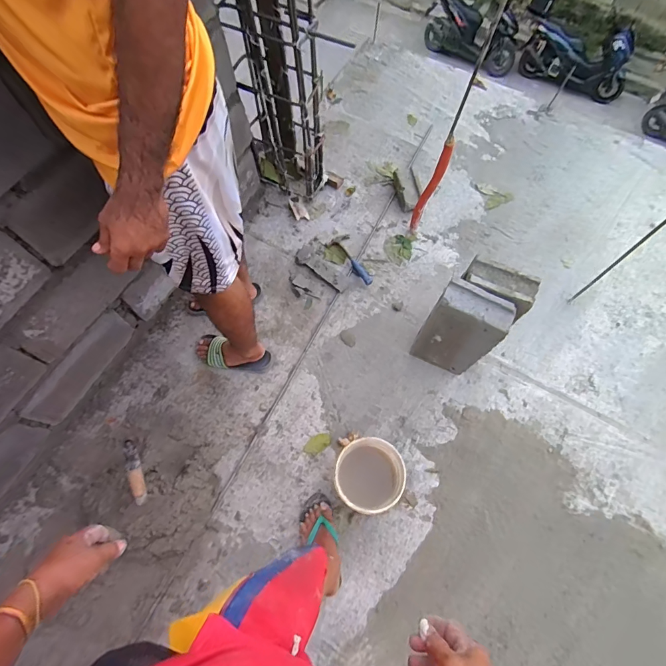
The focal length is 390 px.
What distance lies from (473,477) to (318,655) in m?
0.68

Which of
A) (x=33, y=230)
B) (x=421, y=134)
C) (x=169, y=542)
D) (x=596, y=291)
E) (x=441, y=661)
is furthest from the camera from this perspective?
(x=421, y=134)

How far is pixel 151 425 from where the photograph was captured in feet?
4.34

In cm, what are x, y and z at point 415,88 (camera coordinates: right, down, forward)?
(43.1, -128.3, 204.2)

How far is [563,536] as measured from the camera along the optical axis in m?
1.21

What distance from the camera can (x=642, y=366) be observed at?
1.46m

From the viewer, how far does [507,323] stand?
1065 millimetres

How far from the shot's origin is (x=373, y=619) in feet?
3.66

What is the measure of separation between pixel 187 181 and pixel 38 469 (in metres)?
1.16

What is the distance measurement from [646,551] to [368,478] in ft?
2.95

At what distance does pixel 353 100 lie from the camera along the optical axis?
203.0 centimetres

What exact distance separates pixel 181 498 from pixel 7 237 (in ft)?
2.69

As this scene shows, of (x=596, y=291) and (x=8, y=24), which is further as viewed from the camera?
(x=596, y=291)

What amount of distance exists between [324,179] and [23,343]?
49.87 inches

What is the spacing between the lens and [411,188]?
170.5 cm

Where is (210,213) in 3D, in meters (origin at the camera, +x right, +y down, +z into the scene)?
(-0.240, -0.235, 0.761)

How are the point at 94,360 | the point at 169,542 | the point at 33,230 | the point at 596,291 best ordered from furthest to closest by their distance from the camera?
the point at 596,291 → the point at 94,360 → the point at 169,542 → the point at 33,230

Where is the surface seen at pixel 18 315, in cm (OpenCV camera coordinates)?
(-78.6, -4.4, 97.0)

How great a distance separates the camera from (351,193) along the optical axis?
5.724 ft

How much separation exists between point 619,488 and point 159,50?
165.6 cm

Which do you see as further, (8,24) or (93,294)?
(93,294)

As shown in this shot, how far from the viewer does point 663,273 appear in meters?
1.64

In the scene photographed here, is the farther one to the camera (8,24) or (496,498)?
(496,498)
